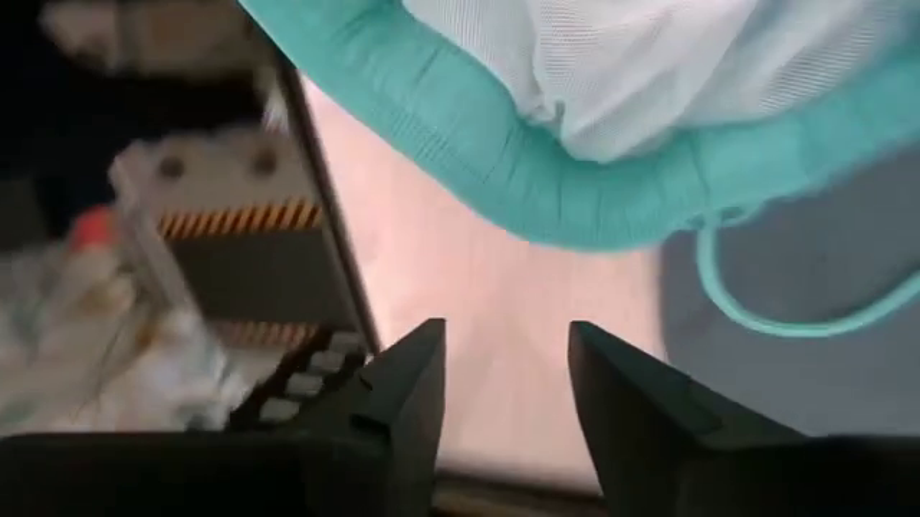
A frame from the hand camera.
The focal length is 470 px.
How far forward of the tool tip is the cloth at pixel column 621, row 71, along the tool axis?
0.132 m.

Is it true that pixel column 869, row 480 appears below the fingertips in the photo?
Yes.

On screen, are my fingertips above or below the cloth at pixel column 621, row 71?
Below.

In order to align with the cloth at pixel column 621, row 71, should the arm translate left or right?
Right.

